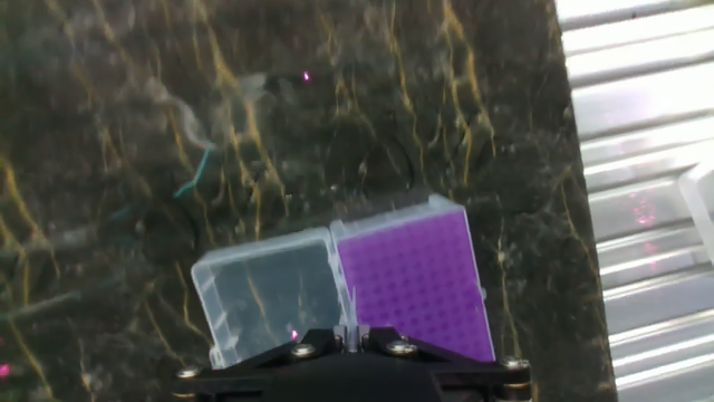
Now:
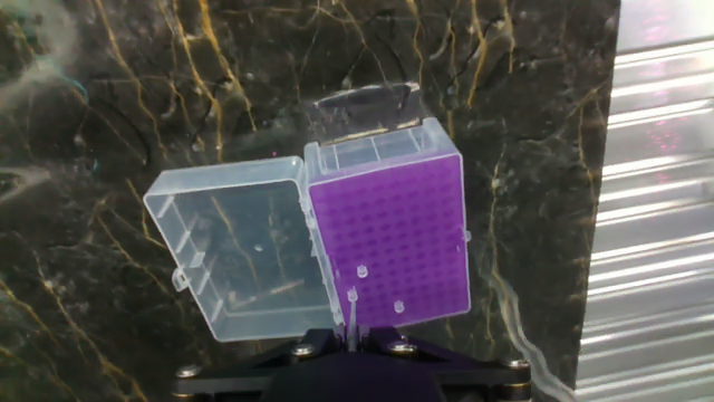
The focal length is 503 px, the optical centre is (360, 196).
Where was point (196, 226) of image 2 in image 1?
[233, 309]
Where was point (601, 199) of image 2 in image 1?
[602, 272]
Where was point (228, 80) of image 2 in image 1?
[267, 169]
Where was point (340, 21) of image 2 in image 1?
[355, 120]
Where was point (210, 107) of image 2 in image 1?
[251, 193]
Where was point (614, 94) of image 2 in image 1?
[586, 172]
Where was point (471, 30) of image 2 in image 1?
[457, 122]
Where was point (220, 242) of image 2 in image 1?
[252, 328]
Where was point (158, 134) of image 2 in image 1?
[207, 218]
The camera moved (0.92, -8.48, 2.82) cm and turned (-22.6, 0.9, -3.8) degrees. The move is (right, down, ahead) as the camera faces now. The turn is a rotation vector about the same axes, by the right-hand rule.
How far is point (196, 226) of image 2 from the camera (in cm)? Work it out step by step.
Match in image 1: (233, 309)
Lens distortion: small
Corrected for the turn = (233, 309) rotated by (22.6, -0.9, 3.8) degrees = (225, 99)
Parallax in y = 99 - 226 = -127 px
Pixels from centre = 99 - 196 = -97 px
Depth = (focal length * move down - pixels from centre * move ahead) / parallax = (503 * (-8.48) - (-97) * 2.82) / (-127) = (-4265.44 - (-273.54)) / (-127) = -3991.9 / (-127) = 31.4 cm
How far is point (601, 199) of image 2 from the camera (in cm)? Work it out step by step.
Match in image 1: (602, 272)
Lens distortion: small
Corrected for the turn = (602, 272) rotated by (22.6, -0.9, 3.8) degrees = (596, 87)
Parallax in y = 87 - 199 = -112 px
Pixels from centre = 87 - 196 = -109 px
Depth = (focal length * move down - pixels from centre * move ahead) / parallax = (503 * (-8.48) - (-109) * 2.82) / (-112) = (-4265.44 - (-307.38)) / (-112) = -3958.06 / (-112) = 35.3 cm
